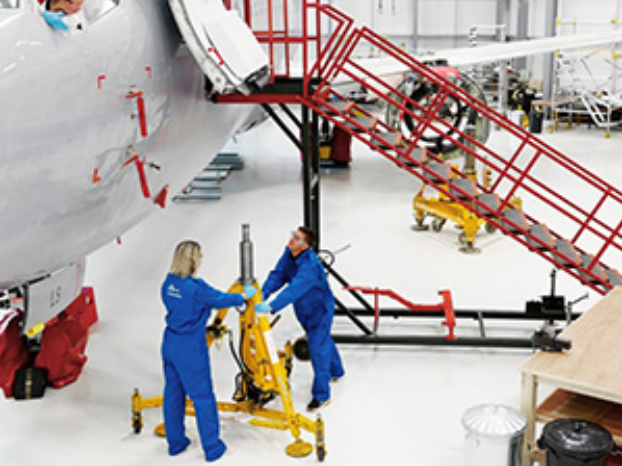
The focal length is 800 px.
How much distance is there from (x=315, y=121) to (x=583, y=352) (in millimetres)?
4259

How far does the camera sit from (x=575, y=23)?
95.1 ft

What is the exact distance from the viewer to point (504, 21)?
118ft

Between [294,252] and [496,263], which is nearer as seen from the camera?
[294,252]

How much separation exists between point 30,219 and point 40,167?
0.46 m

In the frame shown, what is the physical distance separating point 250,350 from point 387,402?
1.63 metres

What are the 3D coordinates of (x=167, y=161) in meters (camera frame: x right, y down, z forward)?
(-1.52, -0.77, 8.64)

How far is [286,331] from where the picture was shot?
10.8 meters

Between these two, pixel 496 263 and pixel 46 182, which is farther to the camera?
pixel 496 263

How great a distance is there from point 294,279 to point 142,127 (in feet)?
6.83

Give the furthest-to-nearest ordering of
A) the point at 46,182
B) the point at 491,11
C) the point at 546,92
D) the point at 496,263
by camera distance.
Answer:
the point at 491,11 > the point at 546,92 > the point at 496,263 > the point at 46,182

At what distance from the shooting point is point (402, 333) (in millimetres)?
10496

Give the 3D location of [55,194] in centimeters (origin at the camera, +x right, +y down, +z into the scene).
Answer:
(-213, -33, 689)

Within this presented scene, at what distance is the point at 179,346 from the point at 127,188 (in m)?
1.63

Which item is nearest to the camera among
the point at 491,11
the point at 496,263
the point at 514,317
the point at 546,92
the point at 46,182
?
the point at 46,182

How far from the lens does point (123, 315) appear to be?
1147 cm

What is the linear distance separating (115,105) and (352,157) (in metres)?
16.7

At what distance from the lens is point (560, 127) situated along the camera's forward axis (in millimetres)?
29464

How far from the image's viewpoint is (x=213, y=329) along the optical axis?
8.18 meters

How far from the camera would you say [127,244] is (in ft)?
48.8

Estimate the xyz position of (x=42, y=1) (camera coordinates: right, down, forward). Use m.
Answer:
(-2.23, -1.94, 6.73)

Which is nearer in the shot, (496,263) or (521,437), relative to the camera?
(521,437)

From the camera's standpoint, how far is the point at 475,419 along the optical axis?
6.99 meters
